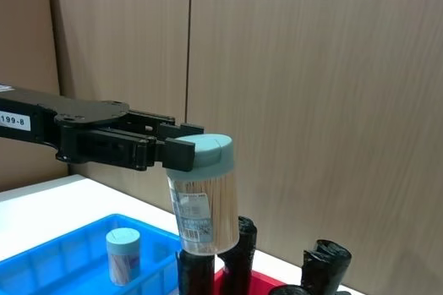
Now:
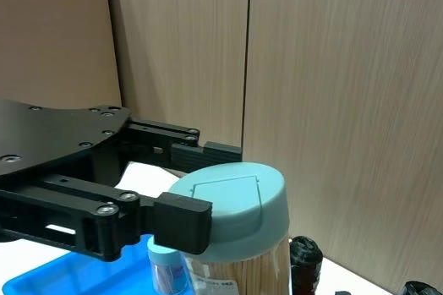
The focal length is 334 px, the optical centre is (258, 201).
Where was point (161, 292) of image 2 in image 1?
[117, 283]
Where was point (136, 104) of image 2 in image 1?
hidden
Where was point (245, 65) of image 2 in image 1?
[186, 91]
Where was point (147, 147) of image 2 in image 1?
[141, 126]
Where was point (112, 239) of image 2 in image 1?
[142, 157]
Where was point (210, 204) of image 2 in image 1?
[194, 143]
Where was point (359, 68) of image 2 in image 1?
[278, 94]
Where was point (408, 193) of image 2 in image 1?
[320, 188]
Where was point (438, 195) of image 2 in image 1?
[341, 187]
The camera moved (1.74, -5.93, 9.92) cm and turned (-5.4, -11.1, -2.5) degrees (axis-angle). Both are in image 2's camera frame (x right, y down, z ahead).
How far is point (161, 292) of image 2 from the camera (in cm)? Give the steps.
In image 1: (117, 283)
Lens distortion: small
With the camera's turn undone = (117, 283) rotated by (5.4, 11.1, 2.5) degrees = (188, 242)
Shift in y = 242 - 292 = -50 px
Pixels from centre = 242 - 201 = 41 px
Depth = (focal length · move down - pixels from centre · move ahead) / shift = (334 · (-5.93) - 41 · 9.92) / (-50) = (-1980.62 - 406.72) / (-50) = -2387.34 / (-50) = 47.7 cm
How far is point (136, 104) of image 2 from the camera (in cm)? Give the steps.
In image 1: hidden, so can't triangulate
Depth ≈ 81.5 cm
